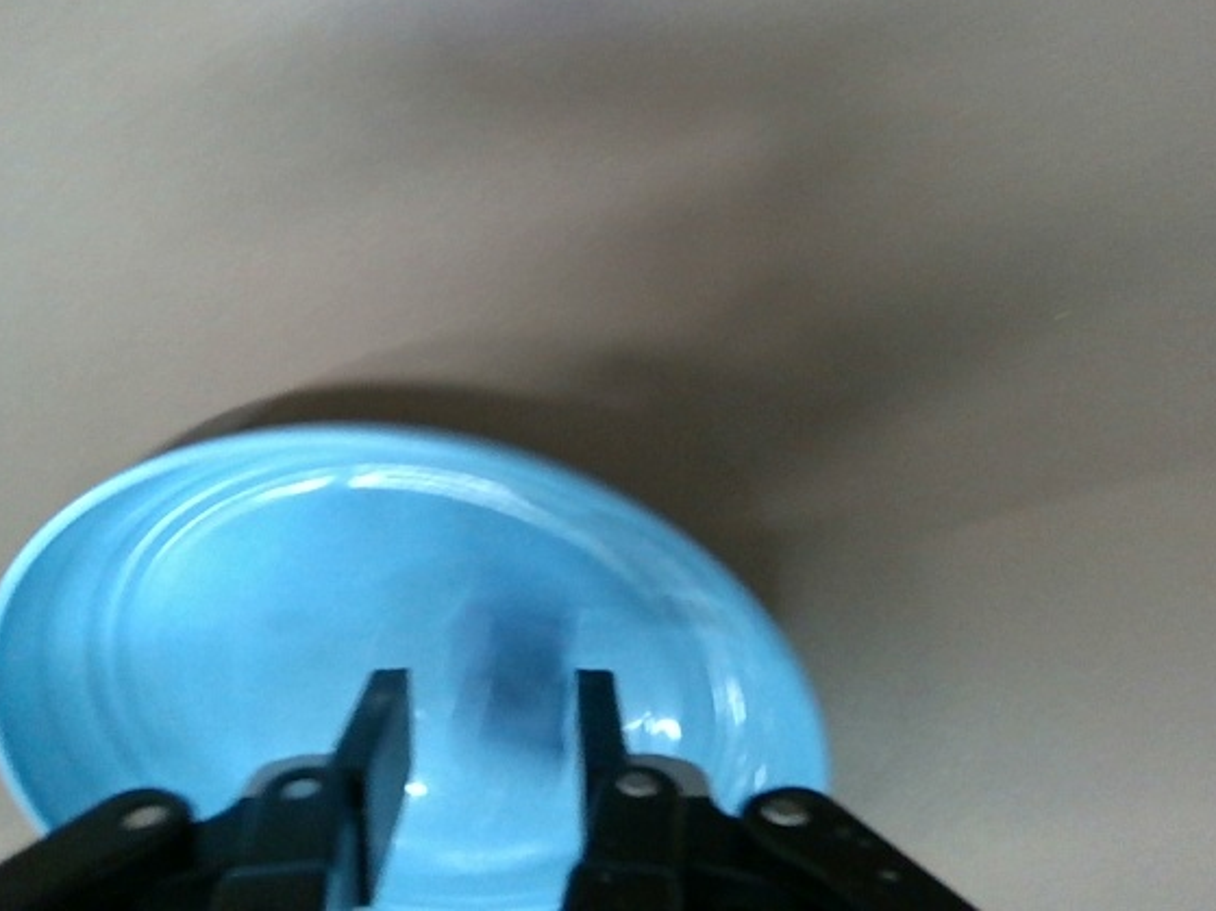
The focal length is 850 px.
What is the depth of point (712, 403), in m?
0.17
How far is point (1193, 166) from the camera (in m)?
0.15
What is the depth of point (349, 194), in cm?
15.9
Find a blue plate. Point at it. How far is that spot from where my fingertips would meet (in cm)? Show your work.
Where the fingertips would meet: at (489, 717), depth ≈ 16.4 cm
Blue plate: at (190, 629), depth ≈ 20.2 cm
Ahead = object depth - fingertip depth = 20.2 - 16.4 = 3.8 cm
Right of the fingertips ≈ -7.4 cm
Down from the fingertips ≈ -0.7 cm
Straight-line distance = sqrt(ahead^2 + right^2 + down^2) = sqrt(3.8^2 + (-7.4)^2 + (-0.7)^2) = 8.3 cm
